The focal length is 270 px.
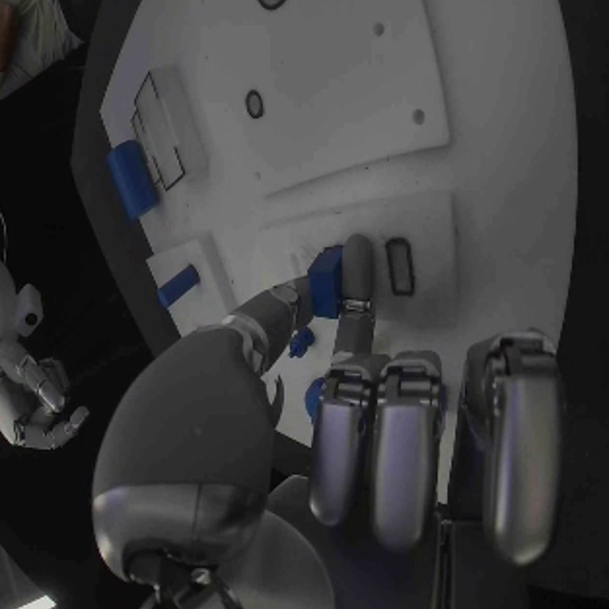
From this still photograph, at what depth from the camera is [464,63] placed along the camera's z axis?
7.4cm

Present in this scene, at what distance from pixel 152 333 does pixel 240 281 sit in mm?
409

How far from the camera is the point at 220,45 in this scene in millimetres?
120

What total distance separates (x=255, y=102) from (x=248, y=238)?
0.082m

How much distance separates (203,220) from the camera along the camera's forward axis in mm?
215

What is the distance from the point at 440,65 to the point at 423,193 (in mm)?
43

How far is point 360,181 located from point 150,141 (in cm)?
17.7

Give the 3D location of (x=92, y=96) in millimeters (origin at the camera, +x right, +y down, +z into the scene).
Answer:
(-283, -231, 252)

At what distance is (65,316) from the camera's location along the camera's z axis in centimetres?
101.8

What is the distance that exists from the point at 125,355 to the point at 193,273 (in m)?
1.419

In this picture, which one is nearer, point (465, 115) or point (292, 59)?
point (465, 115)

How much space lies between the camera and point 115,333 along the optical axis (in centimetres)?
124.8

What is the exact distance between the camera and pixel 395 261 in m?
0.121

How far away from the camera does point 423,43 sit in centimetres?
7.3

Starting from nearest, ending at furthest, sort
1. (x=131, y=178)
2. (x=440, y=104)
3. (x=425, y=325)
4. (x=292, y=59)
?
(x=440, y=104), (x=292, y=59), (x=425, y=325), (x=131, y=178)

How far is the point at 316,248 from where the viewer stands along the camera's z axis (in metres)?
0.147

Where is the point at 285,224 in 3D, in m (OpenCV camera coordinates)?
(-0.011, -0.037, 0.154)

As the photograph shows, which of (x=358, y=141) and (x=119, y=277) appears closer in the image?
(x=358, y=141)

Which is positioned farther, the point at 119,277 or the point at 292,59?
the point at 119,277

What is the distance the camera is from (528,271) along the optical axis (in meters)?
0.090

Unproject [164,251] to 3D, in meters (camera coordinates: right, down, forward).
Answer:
(-0.149, -0.047, 0.262)

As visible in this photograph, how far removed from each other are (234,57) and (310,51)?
49 millimetres

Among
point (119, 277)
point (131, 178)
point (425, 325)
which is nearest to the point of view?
point (425, 325)
